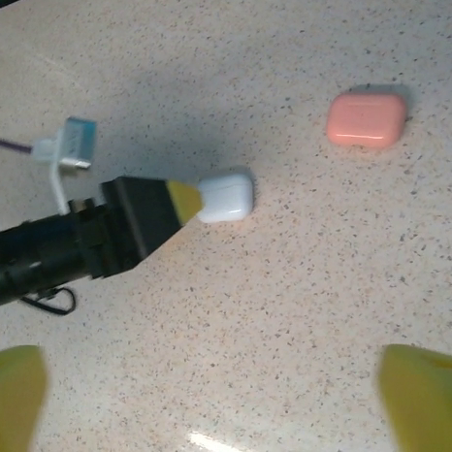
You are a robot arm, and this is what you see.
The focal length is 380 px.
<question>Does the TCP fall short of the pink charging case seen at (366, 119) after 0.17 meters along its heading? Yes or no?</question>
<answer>yes</answer>
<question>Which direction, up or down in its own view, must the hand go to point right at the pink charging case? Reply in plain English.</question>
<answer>To line up on the pink charging case, the camera view shows the gripper should go up.</answer>
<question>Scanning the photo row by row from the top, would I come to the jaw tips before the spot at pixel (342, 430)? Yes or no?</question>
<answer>Yes.</answer>
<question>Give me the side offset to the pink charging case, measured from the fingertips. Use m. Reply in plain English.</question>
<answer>To line the gripper up with the pink charging case, it needs to move 0.13 meters right.</answer>
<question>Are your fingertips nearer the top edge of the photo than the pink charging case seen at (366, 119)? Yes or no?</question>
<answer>No.</answer>
